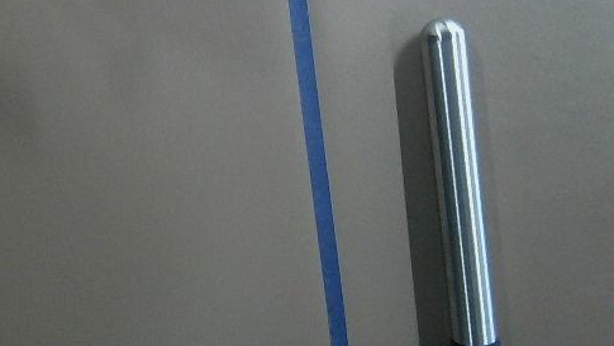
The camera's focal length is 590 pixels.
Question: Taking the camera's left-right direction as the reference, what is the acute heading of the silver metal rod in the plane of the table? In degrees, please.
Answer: 83°

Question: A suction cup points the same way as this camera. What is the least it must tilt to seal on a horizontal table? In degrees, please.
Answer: 12°

